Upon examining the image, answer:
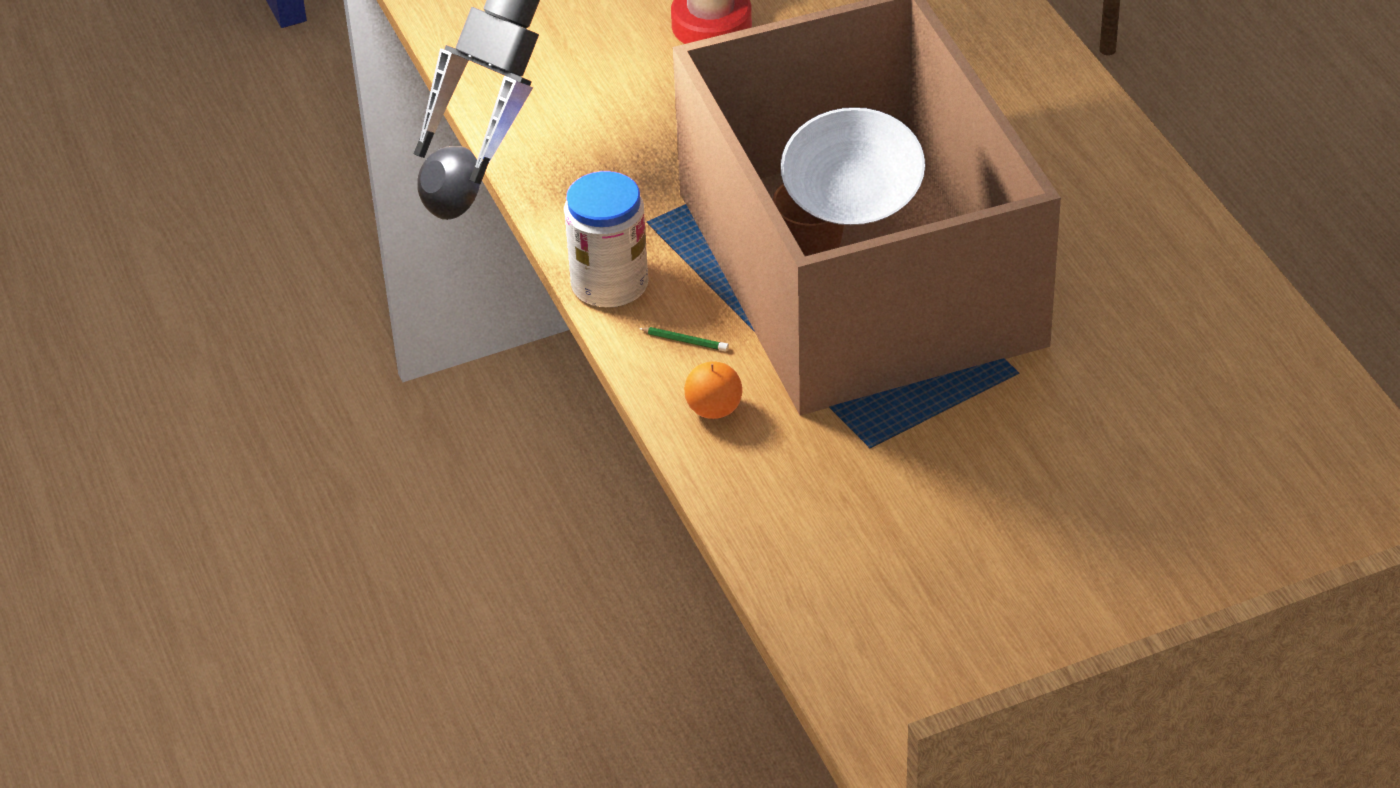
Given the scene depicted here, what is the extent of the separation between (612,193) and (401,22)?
0.60 meters

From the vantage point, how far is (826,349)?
3169 mm

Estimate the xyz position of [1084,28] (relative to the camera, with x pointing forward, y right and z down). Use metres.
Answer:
(5.034, 0.659, -0.626)

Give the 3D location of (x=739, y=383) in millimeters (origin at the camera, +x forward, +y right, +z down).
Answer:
(3204, 43, -11)

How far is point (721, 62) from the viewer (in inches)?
132.48

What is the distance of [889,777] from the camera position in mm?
2867

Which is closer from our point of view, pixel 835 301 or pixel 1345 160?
pixel 835 301

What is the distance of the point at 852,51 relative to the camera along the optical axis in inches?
134.71

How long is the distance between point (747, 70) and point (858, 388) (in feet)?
1.37

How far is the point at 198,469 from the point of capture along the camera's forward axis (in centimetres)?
435.3

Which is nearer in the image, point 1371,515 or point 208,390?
point 1371,515

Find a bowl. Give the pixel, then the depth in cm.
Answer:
(852, 166), 328.4 cm

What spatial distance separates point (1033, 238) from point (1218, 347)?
10.80 inches

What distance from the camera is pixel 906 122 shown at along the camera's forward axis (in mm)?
3527

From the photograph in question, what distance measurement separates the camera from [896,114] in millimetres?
3512

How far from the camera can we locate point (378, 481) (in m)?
4.32

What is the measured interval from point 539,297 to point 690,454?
51.96 inches

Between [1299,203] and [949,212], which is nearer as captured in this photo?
[949,212]
